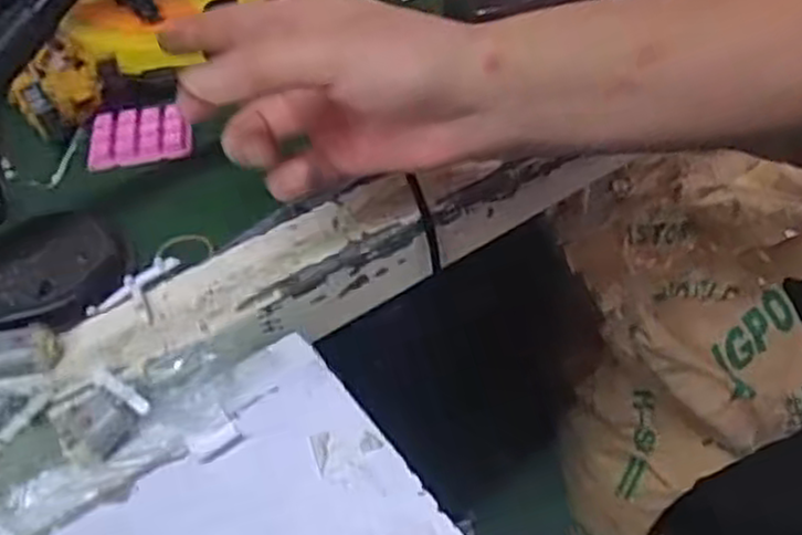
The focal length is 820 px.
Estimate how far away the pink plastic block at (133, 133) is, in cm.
50.2
